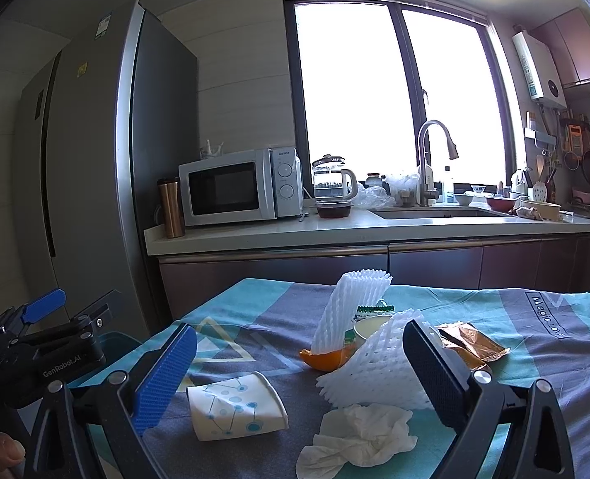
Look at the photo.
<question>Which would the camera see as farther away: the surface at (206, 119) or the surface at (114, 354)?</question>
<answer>Looking at the surface at (206, 119) and the surface at (114, 354), the one further back is the surface at (206, 119).</answer>
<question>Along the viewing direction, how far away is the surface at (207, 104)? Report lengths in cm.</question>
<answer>The camera is separated from the surface at (207, 104) by 116.8cm.</answer>
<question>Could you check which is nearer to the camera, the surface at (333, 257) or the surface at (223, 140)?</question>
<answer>In this photo, of the surface at (333, 257) and the surface at (223, 140), the one closer to the camera is the surface at (333, 257).</answer>
